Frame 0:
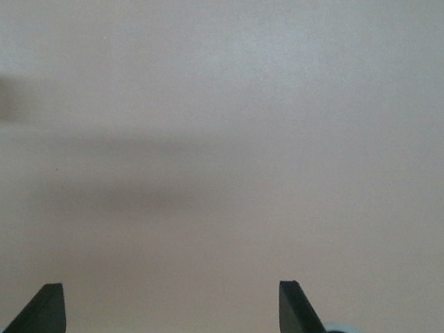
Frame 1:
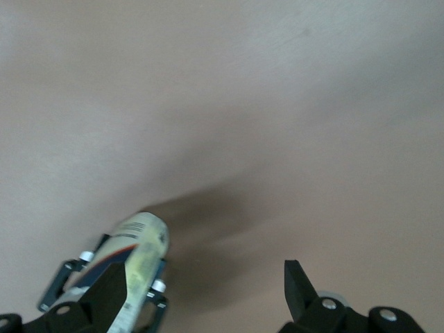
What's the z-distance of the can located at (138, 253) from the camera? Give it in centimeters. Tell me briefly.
Roughly 30.9 centimetres from the viewpoint.
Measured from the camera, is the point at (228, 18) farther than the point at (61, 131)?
Nope.
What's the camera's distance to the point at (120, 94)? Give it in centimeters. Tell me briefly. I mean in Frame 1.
It's 34.3 centimetres away.
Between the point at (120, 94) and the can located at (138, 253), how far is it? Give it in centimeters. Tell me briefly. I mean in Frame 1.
Straight line: 19.9 centimetres.
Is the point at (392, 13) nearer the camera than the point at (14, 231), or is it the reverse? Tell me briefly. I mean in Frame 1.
The point at (392, 13), I think.
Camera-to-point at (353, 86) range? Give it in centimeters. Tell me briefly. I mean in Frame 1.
It's roughly 32.3 centimetres from the lens.
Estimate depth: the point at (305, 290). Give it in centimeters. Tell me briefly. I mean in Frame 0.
The camera is 67.2 centimetres from the point at (305, 290).
